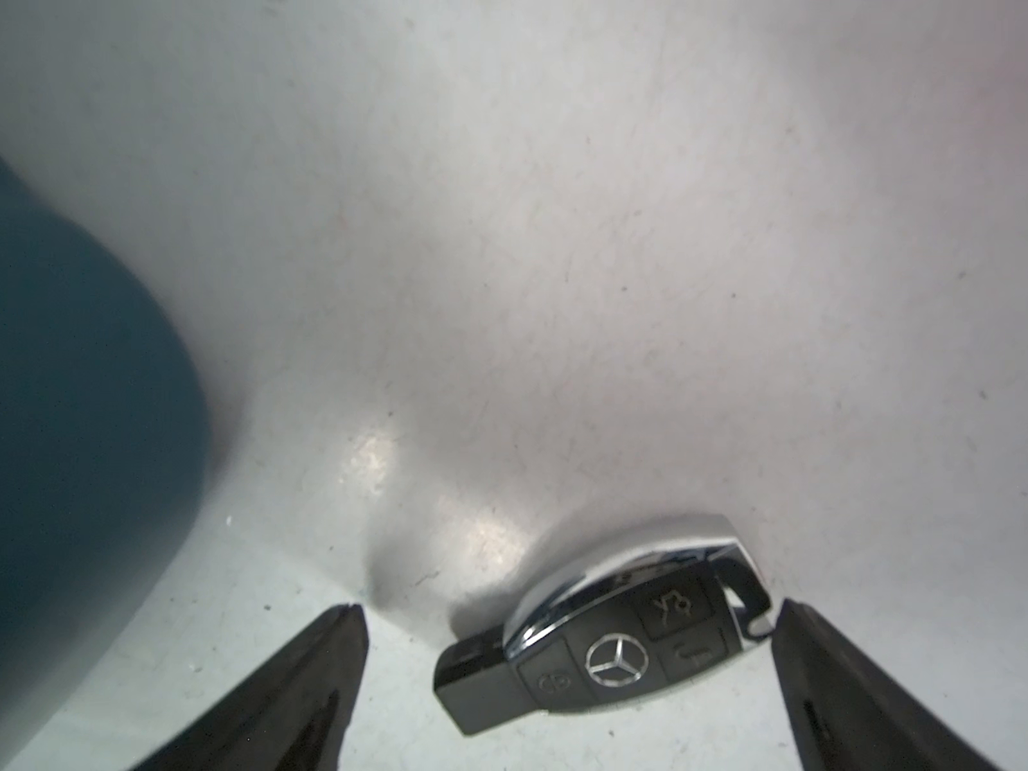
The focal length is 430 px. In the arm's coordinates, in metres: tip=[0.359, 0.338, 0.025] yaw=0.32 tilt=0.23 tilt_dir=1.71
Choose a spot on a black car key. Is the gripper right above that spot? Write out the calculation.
Black car key: pixel (658, 606)
Going straight down, the gripper lands at: (570, 632)
Error right in the picture ≈ 0.019 m
Error up in the picture ≈ 0.009 m
Picture right, in the arm's axes = (cos(yaw), sin(yaw)) = (cos(0.32), sin(0.32)) = (0.949, 0.315)
Picture up, in the arm's axes = (-sin(yaw), cos(yaw)) = (-0.315, 0.949)
Move = error right * picture right + error up * picture up = 0.019 * (0.949, 0.315) + 0.009 * (-0.315, 0.949) = (0.015, 0.015) m
Goal = tip + move = (0.359, 0.338) + (0.015, 0.015) = (0.374, 0.353) m
Length of the move = sqrt(0.015^2 + 0.015^2) = 0.021 m
Lined up (within 0.02 m)? 0.021 >= 0.02, so no
